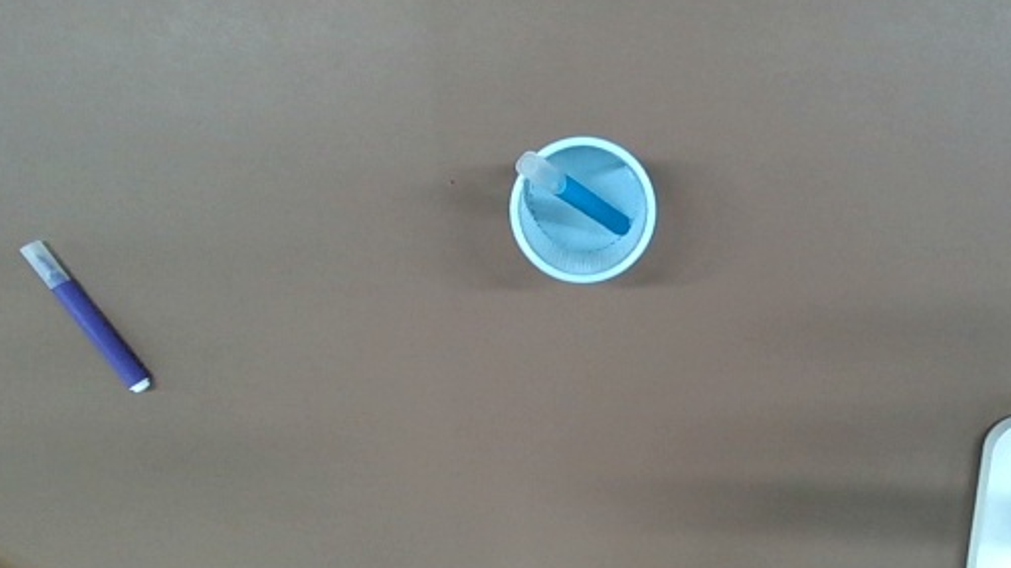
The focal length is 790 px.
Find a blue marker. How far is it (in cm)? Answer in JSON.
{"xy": [65, 288], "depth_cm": 58.6}
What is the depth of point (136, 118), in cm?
56.1
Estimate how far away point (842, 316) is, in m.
0.60
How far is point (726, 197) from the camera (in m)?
0.58
